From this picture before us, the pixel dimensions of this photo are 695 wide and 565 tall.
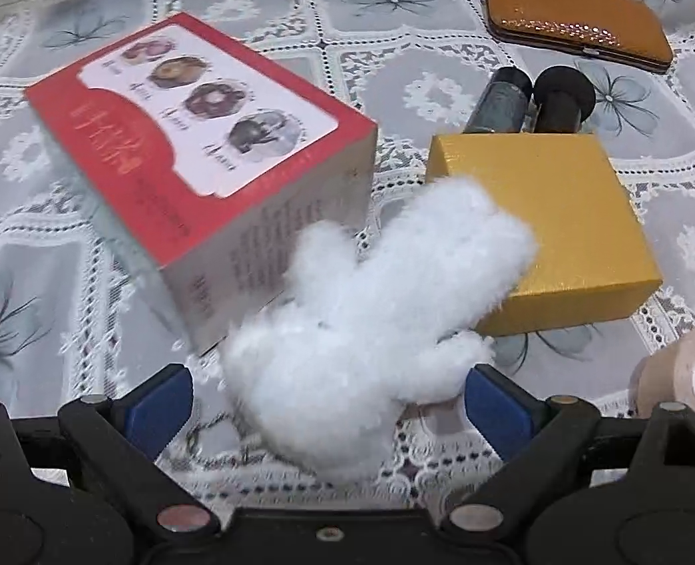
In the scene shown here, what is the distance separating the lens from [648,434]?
3.01 inches

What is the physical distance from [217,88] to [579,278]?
15.4cm

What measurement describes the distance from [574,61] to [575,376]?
0.227 m

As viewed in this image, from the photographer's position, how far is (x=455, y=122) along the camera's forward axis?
0.253m

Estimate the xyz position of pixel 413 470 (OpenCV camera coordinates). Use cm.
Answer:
(2.2, 6.3, 15.9)

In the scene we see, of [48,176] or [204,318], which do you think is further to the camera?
[48,176]

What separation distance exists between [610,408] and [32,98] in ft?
0.879

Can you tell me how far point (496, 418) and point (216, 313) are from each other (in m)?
0.101

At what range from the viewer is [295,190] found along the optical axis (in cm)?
15.9

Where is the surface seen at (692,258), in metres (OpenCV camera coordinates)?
(0.175, -0.010, 0.208)

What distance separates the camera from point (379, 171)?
0.232 meters

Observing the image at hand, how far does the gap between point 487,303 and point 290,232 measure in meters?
0.071

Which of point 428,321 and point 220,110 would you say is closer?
point 428,321

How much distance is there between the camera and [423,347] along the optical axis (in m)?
0.146

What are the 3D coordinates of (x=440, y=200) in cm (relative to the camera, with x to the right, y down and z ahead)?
(3.1, -2.7, 16.0)

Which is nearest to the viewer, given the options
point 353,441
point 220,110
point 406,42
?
point 353,441

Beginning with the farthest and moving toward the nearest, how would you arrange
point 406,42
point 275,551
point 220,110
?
point 406,42, point 220,110, point 275,551

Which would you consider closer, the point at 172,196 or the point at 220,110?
the point at 172,196

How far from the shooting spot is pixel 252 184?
152 mm

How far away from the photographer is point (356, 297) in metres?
0.150

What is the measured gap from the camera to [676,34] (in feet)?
0.990

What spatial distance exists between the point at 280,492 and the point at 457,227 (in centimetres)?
10.4

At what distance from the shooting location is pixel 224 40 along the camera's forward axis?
7.80 inches
